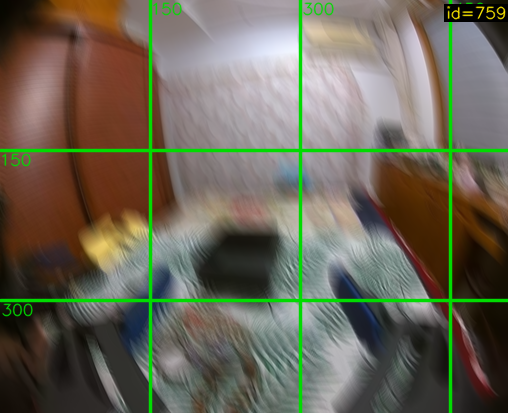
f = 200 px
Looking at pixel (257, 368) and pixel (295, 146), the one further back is pixel (295, 146).
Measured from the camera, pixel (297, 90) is 6 ft away.
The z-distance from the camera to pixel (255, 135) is 7 ft.
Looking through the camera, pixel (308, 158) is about 7 ft away.
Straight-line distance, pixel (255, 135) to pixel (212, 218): 4 ft.
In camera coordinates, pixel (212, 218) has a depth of 4 ft.
